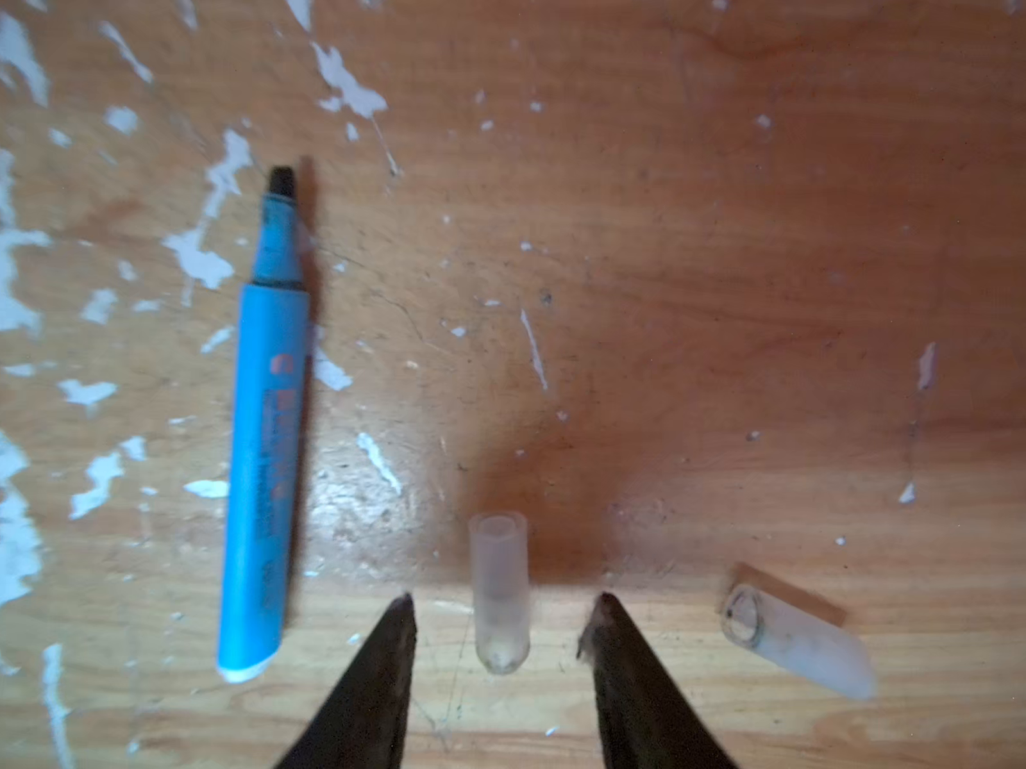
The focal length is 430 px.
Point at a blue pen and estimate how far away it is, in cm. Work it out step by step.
Pixel: (262, 433)
Endpoints: (253, 677), (286, 166)
Size in pixels = sqrt((286 - 253)^2 + (677 - 166)^2) = 512 px
Physical size: about 12.3 cm
Distance from the camera = focal length * physical size / size in pixels = 430 * 12.3 / 512 = 10.3 cm
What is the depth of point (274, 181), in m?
0.099
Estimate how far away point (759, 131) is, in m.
0.105
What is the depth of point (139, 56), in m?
0.103
